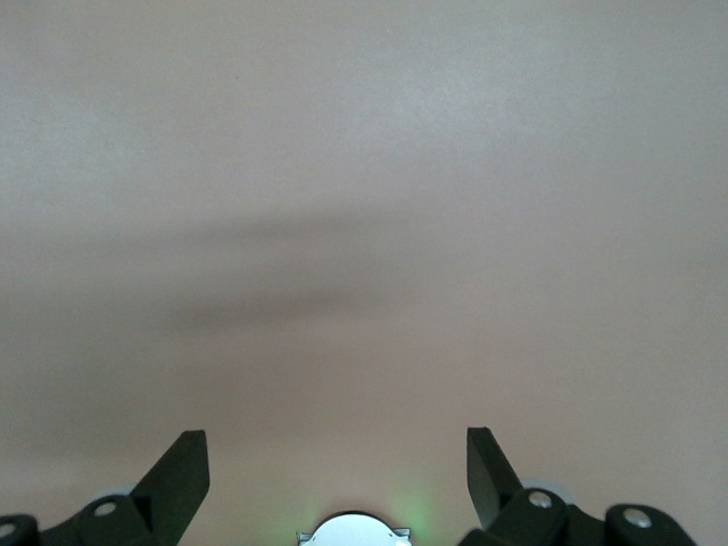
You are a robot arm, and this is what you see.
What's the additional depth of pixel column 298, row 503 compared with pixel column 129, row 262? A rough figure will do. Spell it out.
Four inches

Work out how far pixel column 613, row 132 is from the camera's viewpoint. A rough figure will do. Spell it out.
Twenty-two inches

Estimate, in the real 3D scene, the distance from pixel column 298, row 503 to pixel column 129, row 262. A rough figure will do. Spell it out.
Eighteen inches

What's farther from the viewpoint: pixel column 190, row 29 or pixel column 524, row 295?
Pixel column 524, row 295

